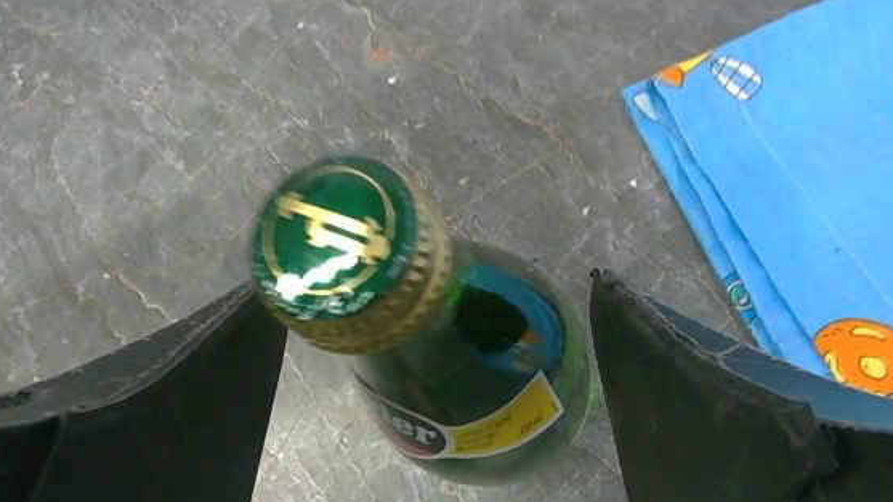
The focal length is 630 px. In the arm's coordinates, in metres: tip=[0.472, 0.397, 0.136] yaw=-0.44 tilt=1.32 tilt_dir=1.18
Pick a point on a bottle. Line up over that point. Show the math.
Bottle: pixel (468, 368)
Going straight down, the gripper lands at: (436, 287)
Gap right in the picture ≈ 0.009 m
Gap up in the picture ≈ -0.021 m
Picture right, in the arm's axes = (cos(yaw), sin(yaw)) = (cos(-0.44), sin(-0.44)) = (0.905, -0.426)
Picture up, in the arm's axes = (-sin(yaw), cos(yaw)) = (0.426, 0.905)
Move = gap right × picture right + gap up × picture up = 0.009 × (0.905, -0.426) + (-0.021) × (0.426, 0.905) = (-0.001, -0.023) m
New position = tip + move = (0.472, 0.397) + (-0.001, -0.023) = (0.471, 0.374) m
Distance to move = √((-0.001)² + (-0.023)²) = 0.023 m
Lined up to begin with (within 0.02 m)? 0.023 ≥ 0.02, so no
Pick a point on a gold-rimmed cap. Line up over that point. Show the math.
Gold-rimmed cap: pixel (350, 251)
Going straight down, the gripper lands at: (436, 287)
Gap right in the picture ≈ 0.001 m
Gap up in the picture ≈ -0.016 m, ignoring height (the point only appears above the landing spot because of the viewpoint)
Picture right, in the arm's axes = (cos(yaw), sin(yaw)) = (cos(-0.44), sin(-0.44)) = (0.905, -0.426)
Picture up, in the arm's axes = (-sin(yaw), cos(yaw)) = (0.426, 0.905)
Move = gap right × picture right + gap up × picture up = 0.001 × (0.905, -0.426) + (-0.016) × (0.426, 0.905) = (-0.006, -0.015) m
New position = tip + move = (0.472, 0.397) + (-0.006, -0.015) = (0.466, 0.382) m
Distance to move = √((-0.006)² + (-0.015)²) = 0.016 m
Lined up to begin with (within 0.02 m)? 0.016 < 0.02, so yes
